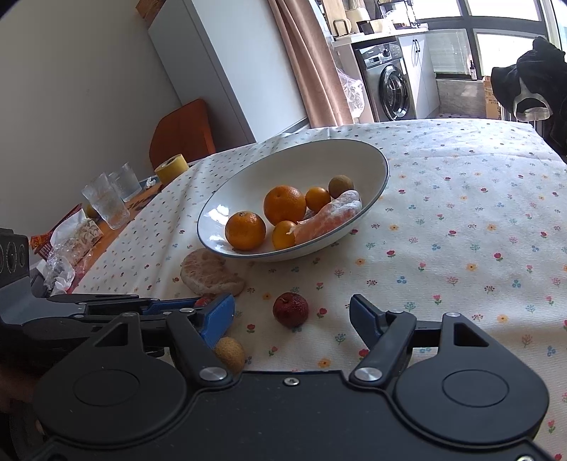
1. Which is the far one, the surface at [431, 85] or the surface at [100, 169]?
surface at [431, 85]
2. Hey, which is nearer the camera, the surface at [201, 252] or the surface at [431, 99]?
surface at [201, 252]
3. how far away is the surface at [370, 18] from the camera in this shot
Answer in millimeters. Digits only.
1834
4. For this image, is the surface at [251, 80] less than 400 millimeters away from the camera?
nope
